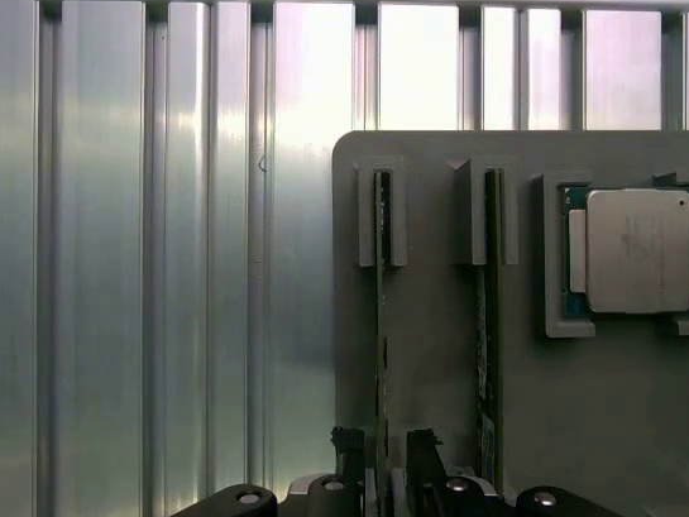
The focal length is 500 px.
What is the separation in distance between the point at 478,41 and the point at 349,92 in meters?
0.055

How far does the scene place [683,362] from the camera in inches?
7.07

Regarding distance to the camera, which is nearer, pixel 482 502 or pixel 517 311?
pixel 482 502

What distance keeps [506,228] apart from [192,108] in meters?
0.124

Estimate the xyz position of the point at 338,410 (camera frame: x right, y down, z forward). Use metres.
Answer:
(-0.002, 0.056, 0.183)

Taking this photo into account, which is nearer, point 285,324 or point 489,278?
point 489,278

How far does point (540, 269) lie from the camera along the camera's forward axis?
6.88 inches

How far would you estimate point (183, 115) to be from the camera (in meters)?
0.191

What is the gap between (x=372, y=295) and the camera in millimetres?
181

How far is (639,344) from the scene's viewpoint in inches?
7.07

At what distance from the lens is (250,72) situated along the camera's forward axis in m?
0.192

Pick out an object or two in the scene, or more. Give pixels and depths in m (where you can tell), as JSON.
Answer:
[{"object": "desk", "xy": [123, 267], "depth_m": 0.190}, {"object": "holder", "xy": [439, 330], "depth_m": 0.180}, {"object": "ram", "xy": [382, 306]}]

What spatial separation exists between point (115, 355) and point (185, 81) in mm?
107

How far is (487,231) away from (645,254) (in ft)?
0.190

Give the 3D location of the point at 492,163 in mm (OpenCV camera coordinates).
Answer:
(48, -31, 159)

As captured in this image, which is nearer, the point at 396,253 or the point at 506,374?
the point at 396,253

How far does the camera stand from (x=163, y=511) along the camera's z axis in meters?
0.190

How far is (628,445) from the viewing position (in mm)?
180
